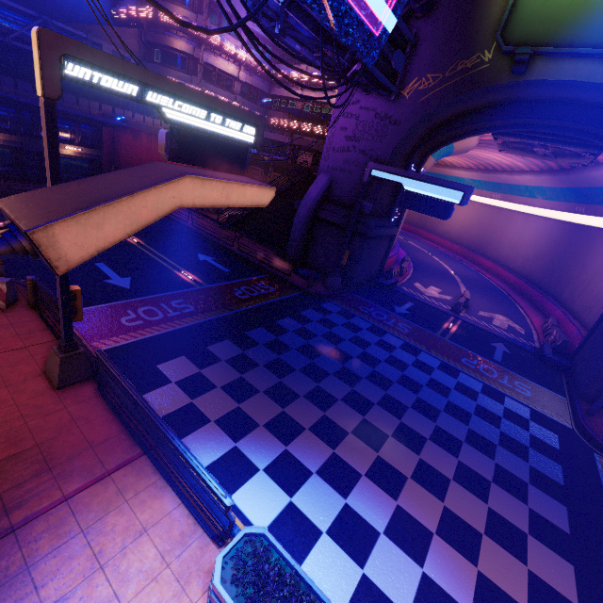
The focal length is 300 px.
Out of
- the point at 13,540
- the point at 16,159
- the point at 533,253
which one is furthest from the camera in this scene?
the point at 533,253

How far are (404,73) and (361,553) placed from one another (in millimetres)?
20076

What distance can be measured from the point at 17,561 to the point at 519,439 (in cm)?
1311

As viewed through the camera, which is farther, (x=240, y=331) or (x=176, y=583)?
(x=240, y=331)

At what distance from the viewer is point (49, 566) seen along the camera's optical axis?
4.57 meters

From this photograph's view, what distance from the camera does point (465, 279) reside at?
103ft

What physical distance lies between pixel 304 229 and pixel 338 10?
1073 centimetres

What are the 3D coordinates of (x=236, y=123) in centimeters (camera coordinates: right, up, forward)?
(-181, 490, 831)

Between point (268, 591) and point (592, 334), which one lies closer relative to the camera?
point (268, 591)

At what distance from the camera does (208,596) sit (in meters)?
4.58

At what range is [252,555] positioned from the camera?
15.5ft

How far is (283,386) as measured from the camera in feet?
32.0

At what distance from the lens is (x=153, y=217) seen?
1458 millimetres

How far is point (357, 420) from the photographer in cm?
921

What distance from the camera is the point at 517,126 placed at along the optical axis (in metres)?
17.1

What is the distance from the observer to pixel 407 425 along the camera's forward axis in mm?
9570

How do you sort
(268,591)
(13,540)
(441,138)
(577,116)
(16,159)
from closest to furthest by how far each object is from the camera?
(268,591) → (13,540) → (577,116) → (441,138) → (16,159)

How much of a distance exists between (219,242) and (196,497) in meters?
17.6

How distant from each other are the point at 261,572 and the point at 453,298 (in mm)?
23729

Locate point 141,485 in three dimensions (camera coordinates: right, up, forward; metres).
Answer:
(-3.13, -3.61, 5.91)

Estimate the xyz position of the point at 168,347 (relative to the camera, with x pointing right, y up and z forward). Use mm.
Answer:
(-4467, -1531, 10102)

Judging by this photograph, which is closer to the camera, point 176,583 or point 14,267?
point 176,583

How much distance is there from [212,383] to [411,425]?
20.9 feet
